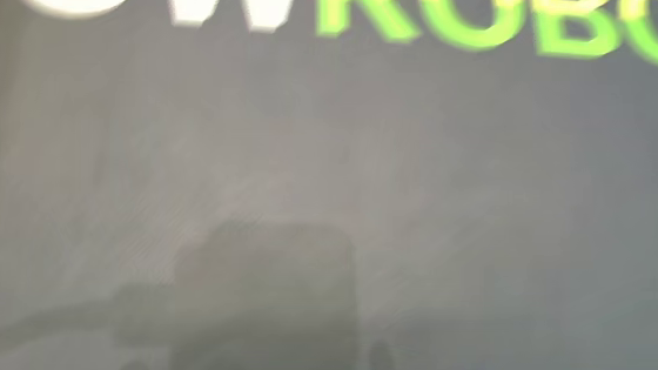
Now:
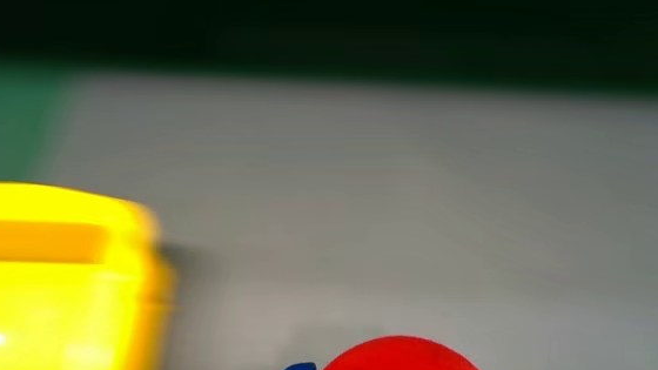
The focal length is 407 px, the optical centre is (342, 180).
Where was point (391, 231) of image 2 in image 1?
out of view
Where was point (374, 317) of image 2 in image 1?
out of view
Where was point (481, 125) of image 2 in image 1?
out of view
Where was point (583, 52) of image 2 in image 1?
out of view
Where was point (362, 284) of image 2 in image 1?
out of view
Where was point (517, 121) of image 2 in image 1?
out of view
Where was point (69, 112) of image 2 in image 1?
out of view
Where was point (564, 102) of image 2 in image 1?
out of view
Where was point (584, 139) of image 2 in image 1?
out of view
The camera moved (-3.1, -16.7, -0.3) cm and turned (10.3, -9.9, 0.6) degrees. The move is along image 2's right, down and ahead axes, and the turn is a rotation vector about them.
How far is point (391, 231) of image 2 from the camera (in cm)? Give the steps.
Match in image 1: out of view, so can't triangulate
Estimated depth ≈ 19.8 cm
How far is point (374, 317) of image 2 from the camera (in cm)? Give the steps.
Match in image 1: out of view, so can't triangulate
Estimated depth ≈ 18.3 cm
